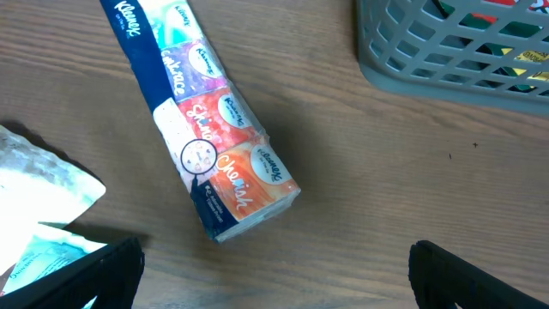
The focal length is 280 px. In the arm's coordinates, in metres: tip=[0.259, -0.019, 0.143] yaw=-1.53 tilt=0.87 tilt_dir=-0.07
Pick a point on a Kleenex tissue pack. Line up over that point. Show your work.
Kleenex tissue pack: pixel (202, 137)
Going straight down, the gripper lands at: (249, 265)
Error right in the image ≈ -0.043 m
Error up in the image ≈ 0.088 m
Image right, in the arm's axes = (cos(yaw), sin(yaw)) = (cos(-1.53), sin(-1.53)) = (0.041, -0.999)
Image up, in the arm's axes = (-sin(yaw), cos(yaw)) = (0.999, 0.041)
Move = error right · image right + error up · image up = -0.043 · (0.041, -0.999) + 0.088 · (0.999, 0.041) = (0.086, 0.047) m
Goal = tip + move = (0.259, -0.019) + (0.086, 0.047) = (0.345, 0.028) m
Length of the move = √(0.086² + 0.047²) = 0.098 m
Already lined up (within 0.02 m)? 0.098 ≥ 0.02, so no
